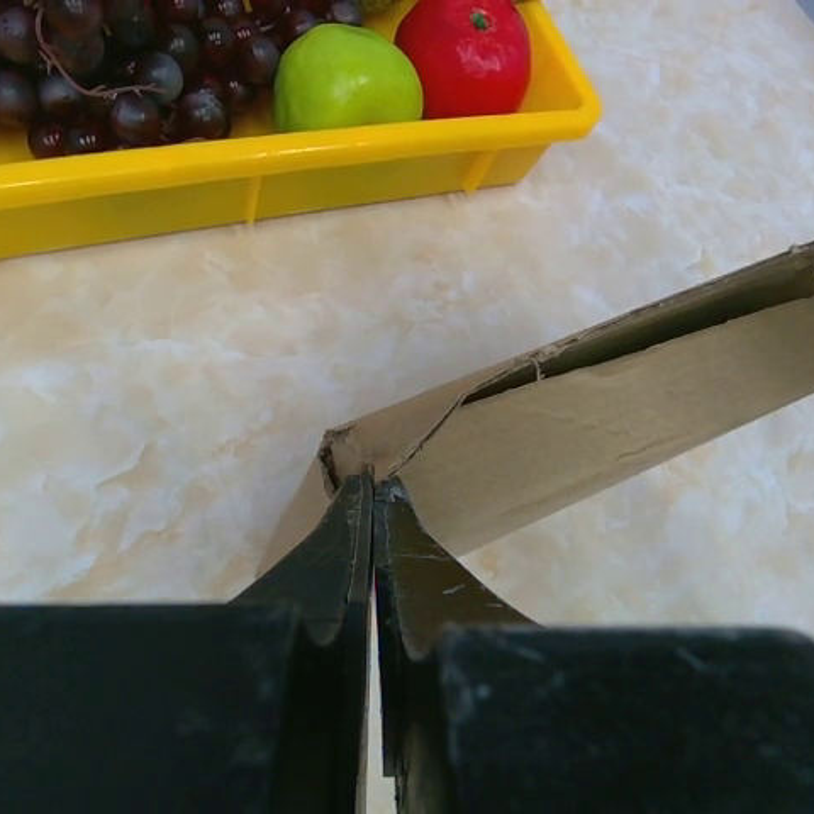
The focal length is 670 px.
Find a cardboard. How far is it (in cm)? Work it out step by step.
Location: (499, 448)
Edge pixels: (560, 341), (615, 481)
Span in pixels = sqrt((615 - 560)**2 + (481 - 341)**2) = 150 px
True span ~ 3.9 cm
Depth = focal length * true span / span in pixels = 670 * 3.9 / 150 = 17.4 cm
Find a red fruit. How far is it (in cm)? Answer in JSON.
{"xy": [468, 46], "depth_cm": 32.1}
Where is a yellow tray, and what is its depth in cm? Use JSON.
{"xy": [12, 204], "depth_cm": 23.9}
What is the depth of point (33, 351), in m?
0.28
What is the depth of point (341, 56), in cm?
29.4
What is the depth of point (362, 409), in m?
0.31
